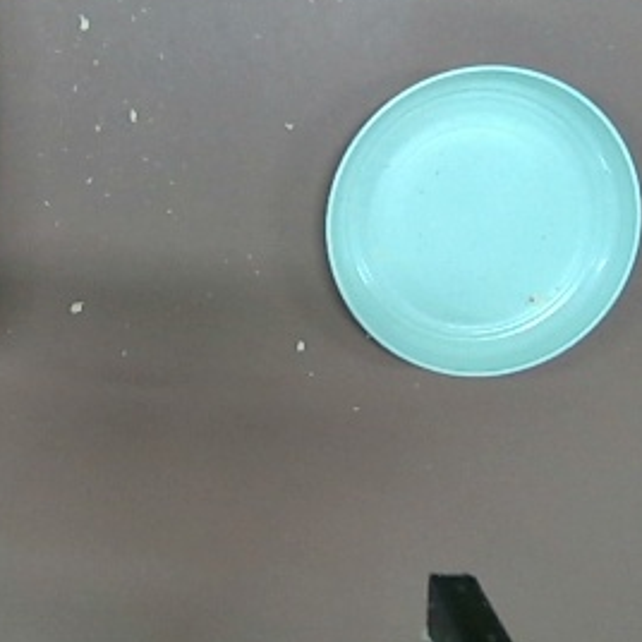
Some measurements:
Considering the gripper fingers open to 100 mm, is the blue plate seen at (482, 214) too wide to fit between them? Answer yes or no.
Yes.

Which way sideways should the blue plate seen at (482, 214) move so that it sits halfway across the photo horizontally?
Left.

